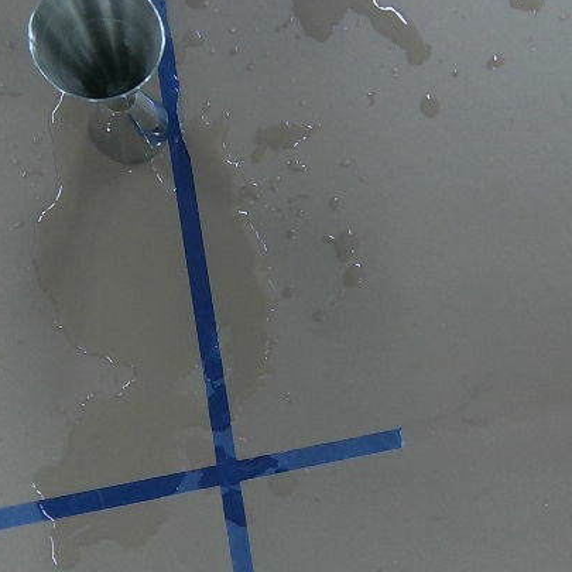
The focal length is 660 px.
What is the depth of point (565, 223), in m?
0.373
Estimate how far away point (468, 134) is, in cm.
37.2
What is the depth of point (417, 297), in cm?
35.8
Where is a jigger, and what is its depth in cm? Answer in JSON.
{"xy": [95, 28], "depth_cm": 25.6}
